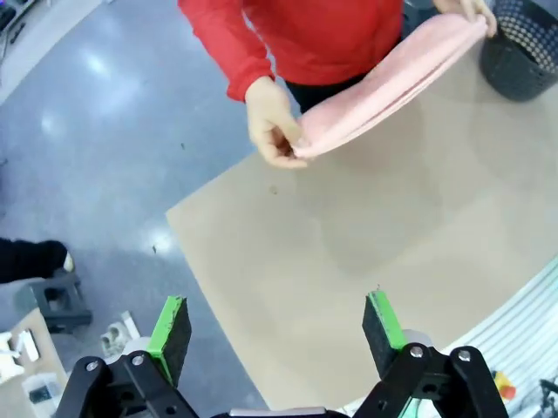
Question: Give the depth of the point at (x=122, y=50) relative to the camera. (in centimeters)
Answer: 204.3 centimetres.

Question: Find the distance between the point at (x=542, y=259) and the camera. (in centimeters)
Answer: 55.4 centimetres.

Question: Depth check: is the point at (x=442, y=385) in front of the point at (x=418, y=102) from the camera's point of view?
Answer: Yes.

